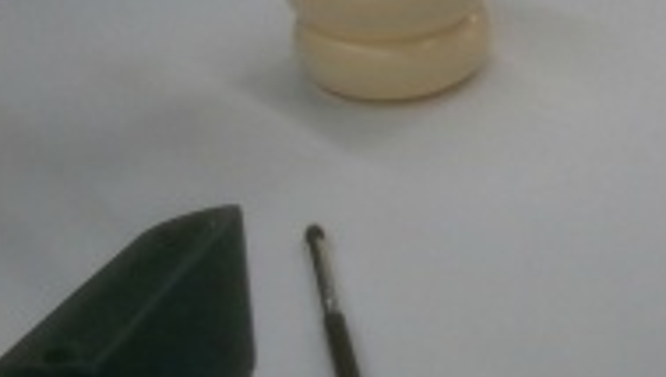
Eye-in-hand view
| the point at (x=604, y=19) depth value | 16.8 inches |
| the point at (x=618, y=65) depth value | 15.0 inches |
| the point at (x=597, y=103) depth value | 13.9 inches |
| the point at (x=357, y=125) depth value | 14.3 inches |
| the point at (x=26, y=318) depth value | 11.2 inches |
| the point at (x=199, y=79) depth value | 16.5 inches |
